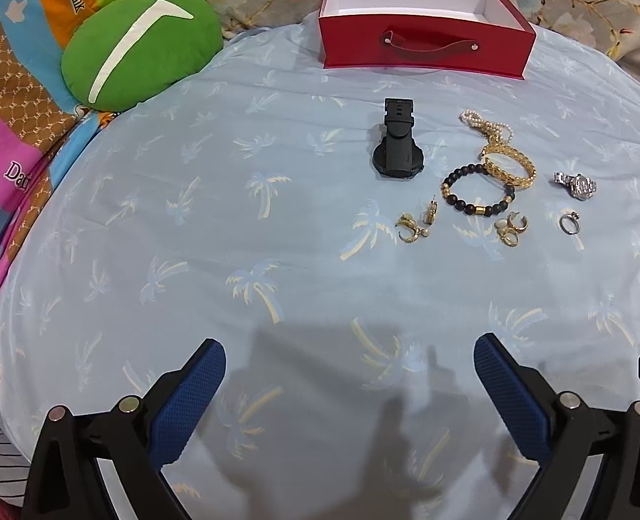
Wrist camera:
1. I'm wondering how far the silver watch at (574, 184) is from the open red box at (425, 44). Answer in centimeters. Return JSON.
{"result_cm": 28.6}
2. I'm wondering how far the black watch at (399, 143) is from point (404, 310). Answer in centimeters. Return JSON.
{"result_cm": 14.4}
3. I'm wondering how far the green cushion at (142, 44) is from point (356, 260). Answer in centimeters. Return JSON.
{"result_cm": 60.1}
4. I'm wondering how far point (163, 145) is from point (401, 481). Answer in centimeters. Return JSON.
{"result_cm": 42.8}
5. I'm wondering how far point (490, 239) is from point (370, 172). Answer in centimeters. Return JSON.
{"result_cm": 11.6}
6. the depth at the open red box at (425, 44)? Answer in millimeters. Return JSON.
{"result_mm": 335}
